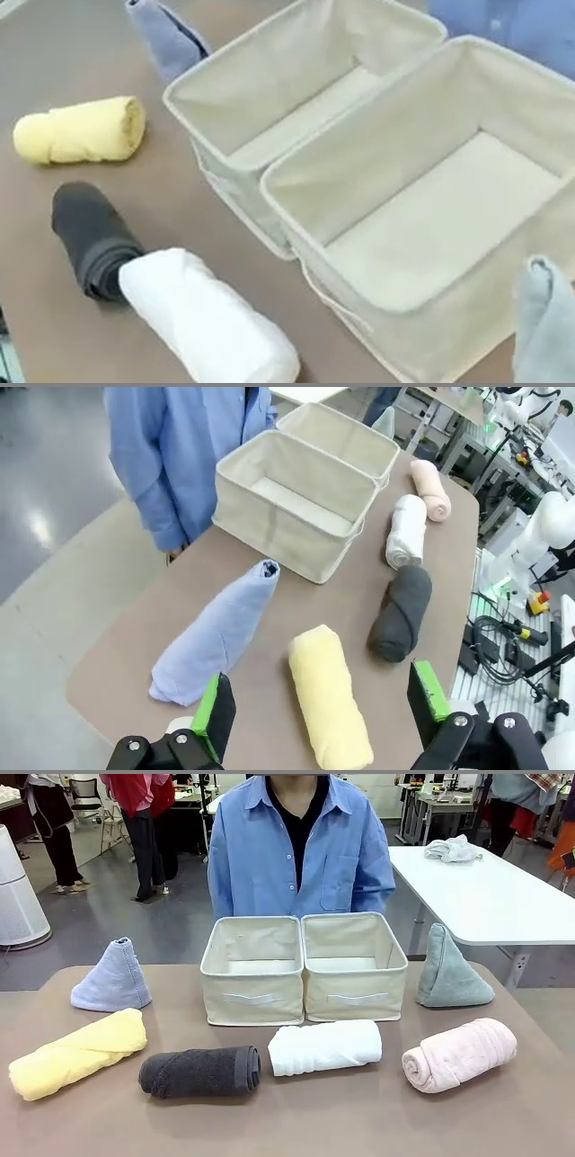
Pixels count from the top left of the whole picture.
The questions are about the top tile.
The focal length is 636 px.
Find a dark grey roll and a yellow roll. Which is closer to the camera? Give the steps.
Dark grey roll: pixel (95, 236), depth ≈ 71.8 cm
Yellow roll: pixel (81, 130), depth ≈ 89.9 cm
Comparison: 71.8 < 89.9
Closer: dark grey roll
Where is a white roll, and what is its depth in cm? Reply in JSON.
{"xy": [208, 333], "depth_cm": 57.8}
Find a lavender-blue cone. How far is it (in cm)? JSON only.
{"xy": [163, 35], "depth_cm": 86.8}
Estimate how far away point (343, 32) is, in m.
0.801
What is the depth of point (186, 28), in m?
0.890
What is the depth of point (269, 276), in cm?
69.2
